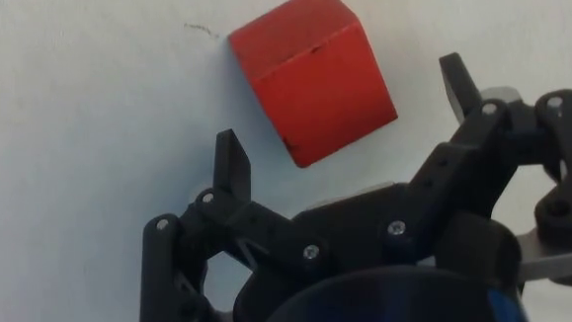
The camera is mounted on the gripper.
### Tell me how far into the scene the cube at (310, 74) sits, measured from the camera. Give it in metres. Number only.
0.233

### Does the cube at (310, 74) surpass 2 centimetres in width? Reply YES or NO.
YES

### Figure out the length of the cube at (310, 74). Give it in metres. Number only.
0.067

